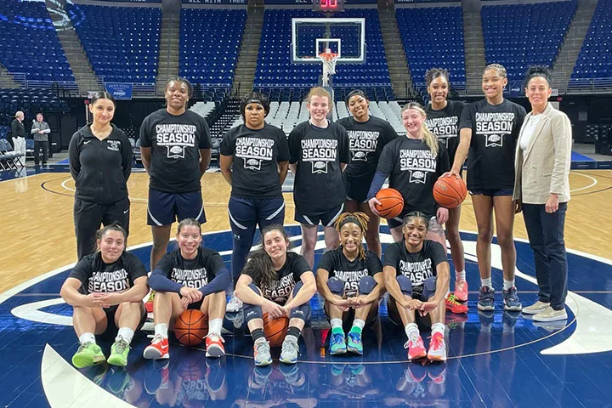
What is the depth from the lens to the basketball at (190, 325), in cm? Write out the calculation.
Opposite edges: (190, 309), (190, 346)
True size across the line of sight ≈ 22.6 cm
Size in pixels = 346 − 309 = 37 px
Focal length ≈ 580 px
Depth = focal length × true size ÷ size in pixels = 580 × 22.6 ÷ 37 = 354.3 cm
